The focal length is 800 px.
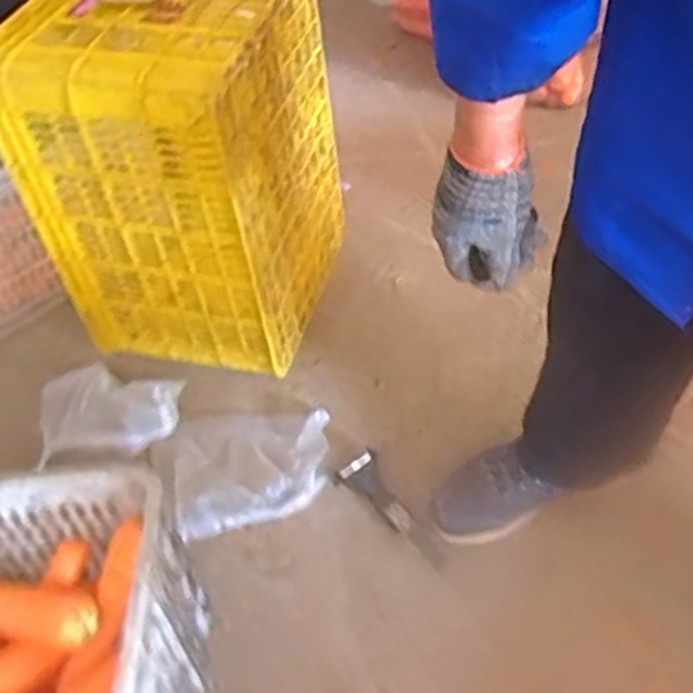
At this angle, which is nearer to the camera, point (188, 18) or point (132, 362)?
point (188, 18)

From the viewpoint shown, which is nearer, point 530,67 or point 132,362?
point 530,67

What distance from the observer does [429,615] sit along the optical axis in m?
0.988

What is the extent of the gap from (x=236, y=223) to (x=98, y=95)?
217mm

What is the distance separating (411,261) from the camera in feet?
4.640

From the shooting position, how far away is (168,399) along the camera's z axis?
125.4 cm

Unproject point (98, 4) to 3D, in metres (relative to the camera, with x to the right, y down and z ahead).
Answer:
(-0.303, -0.423, 0.990)

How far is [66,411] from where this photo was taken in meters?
1.211

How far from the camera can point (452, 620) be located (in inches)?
38.77

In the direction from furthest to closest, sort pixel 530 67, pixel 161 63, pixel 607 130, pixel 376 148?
pixel 376 148, pixel 161 63, pixel 607 130, pixel 530 67

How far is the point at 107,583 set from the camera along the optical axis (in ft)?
2.804

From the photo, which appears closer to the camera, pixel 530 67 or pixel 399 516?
pixel 530 67

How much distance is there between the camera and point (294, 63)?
1.074m

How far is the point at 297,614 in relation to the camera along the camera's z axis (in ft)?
3.400

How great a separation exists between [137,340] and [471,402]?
0.528 metres

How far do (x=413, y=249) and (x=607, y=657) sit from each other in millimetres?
753

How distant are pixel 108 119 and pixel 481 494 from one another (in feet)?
2.114

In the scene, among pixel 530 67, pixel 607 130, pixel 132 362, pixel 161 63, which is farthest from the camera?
pixel 132 362

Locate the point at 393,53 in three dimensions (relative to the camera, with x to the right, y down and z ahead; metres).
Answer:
(0.109, -0.677, 1.788)

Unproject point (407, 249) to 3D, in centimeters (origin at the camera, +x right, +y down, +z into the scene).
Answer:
(11.3, -17.8, 143.6)

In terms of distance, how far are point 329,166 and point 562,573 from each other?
70.9 centimetres

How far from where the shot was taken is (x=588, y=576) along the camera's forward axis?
992mm

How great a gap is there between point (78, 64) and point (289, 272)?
419 mm
